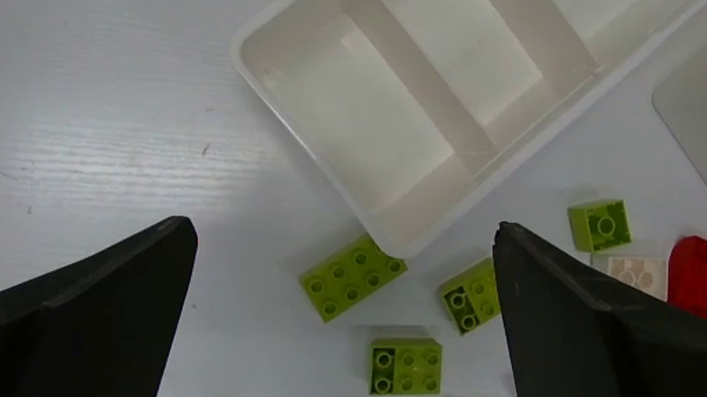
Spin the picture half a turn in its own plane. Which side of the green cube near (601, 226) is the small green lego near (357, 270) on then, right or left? right
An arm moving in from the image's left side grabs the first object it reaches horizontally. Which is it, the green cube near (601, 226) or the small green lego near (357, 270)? the small green lego
